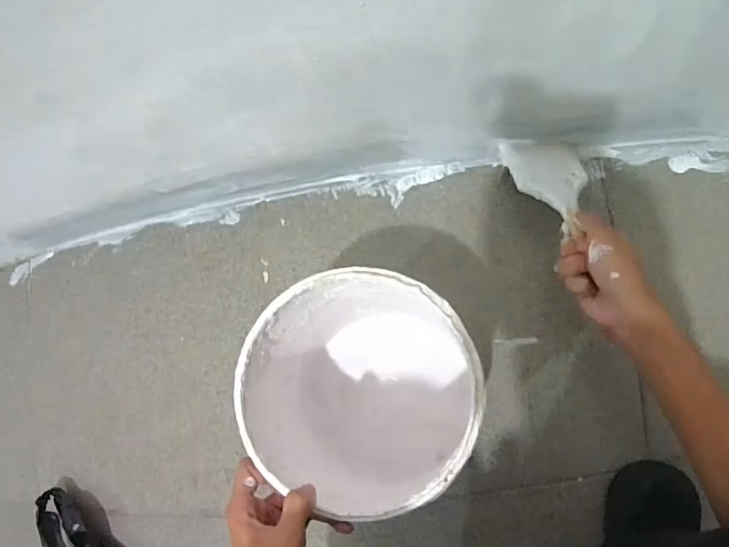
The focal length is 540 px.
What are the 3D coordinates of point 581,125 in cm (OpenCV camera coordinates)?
(22.3, -15.9, 51.2)

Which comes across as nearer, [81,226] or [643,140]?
[643,140]

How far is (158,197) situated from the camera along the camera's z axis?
606 millimetres

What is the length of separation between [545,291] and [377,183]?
8.89 inches

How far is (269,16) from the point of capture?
34.1 cm

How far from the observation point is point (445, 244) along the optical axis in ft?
1.90

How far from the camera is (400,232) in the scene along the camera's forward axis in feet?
1.95

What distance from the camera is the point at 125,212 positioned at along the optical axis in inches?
24.79

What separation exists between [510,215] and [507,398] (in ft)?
0.66

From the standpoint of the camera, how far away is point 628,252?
39.1 centimetres

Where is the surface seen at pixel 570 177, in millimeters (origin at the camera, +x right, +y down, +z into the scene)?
(202, -97, 495)

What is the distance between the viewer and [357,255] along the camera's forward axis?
0.60 metres

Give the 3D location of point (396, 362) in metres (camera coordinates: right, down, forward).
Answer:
(0.034, 0.094, 0.560)

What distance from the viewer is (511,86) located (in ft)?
1.50

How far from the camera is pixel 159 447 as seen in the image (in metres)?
0.59

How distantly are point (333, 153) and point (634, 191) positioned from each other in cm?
34.3

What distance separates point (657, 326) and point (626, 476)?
21.0 centimetres

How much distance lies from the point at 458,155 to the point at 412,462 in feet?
1.11

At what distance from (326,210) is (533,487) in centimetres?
38.4
